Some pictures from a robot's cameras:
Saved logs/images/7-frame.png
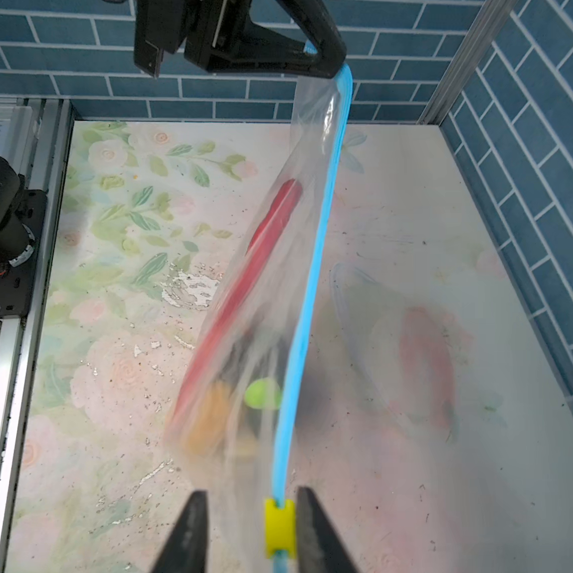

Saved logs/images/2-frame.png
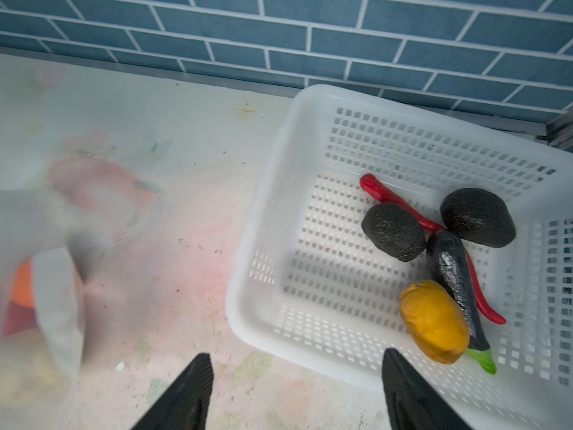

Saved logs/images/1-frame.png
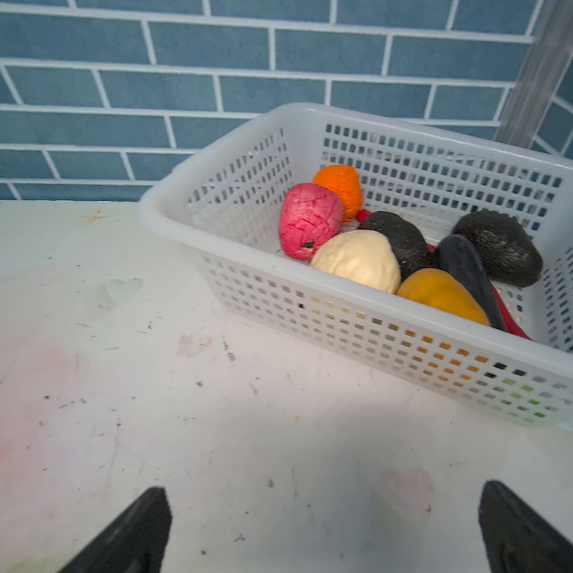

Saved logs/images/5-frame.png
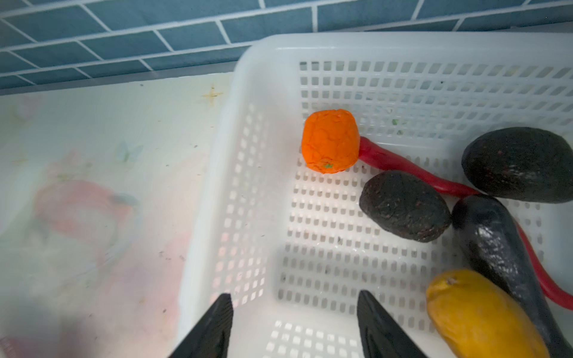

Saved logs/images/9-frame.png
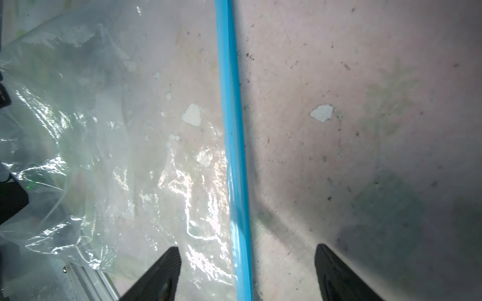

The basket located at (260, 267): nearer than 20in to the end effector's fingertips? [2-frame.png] yes
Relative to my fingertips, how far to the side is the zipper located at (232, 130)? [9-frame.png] 0.3in to the left
